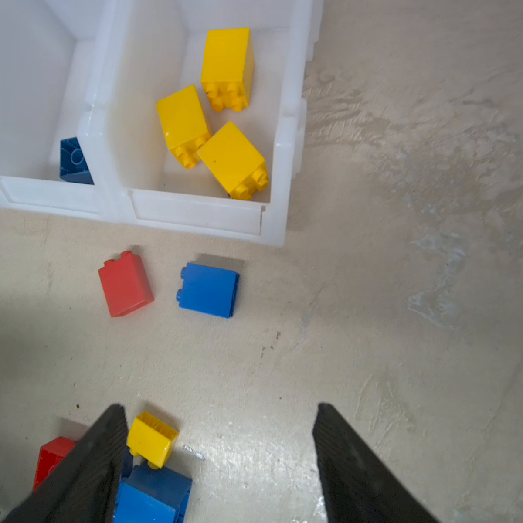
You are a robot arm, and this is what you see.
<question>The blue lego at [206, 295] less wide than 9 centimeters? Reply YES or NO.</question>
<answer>YES.</answer>
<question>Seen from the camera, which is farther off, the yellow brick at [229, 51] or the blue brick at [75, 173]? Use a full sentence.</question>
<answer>As for the yellow brick at [229, 51] and the blue brick at [75, 173], the farther away is the blue brick.</answer>
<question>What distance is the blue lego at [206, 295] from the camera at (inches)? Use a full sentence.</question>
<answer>The blue lego at [206, 295] sits 8.3 inches from the camera.</answer>
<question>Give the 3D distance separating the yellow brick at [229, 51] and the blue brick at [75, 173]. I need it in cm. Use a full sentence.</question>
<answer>Between the yellow brick at [229, 51] and the blue brick at [75, 173], the distance is 15.2 centimeters.</answer>
